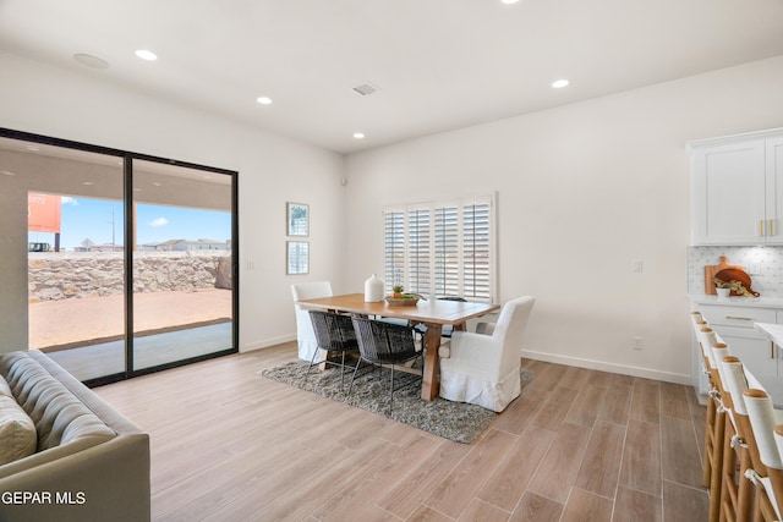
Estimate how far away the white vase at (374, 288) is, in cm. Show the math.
Edges: (374, 274), (374, 302)
Real size ≈ 31.0 cm
Apparent size = 302 − 274 = 28 px
Focal length ≈ 370 px
Distance = focal length × real size ÷ apparent size = 370 × 31.0 ÷ 28 = 409.6 cm
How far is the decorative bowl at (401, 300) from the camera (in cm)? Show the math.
Edges: (384, 301), (418, 300)
Real size ≈ 33.8 cm
Apparent size = √((418 − 384)² + (301 − 300)²) = 34 px
Distance = focal length × real size ÷ apparent size = 370 × 33.8 ÷ 34 = 367.8 cm
